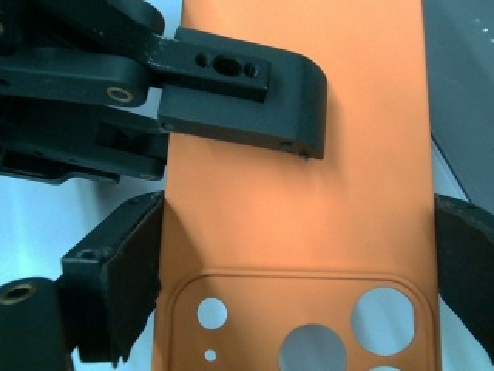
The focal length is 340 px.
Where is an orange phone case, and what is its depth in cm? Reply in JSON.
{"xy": [295, 232], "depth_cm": 8.0}
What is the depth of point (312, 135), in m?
0.072
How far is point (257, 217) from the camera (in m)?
0.081
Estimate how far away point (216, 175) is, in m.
0.083
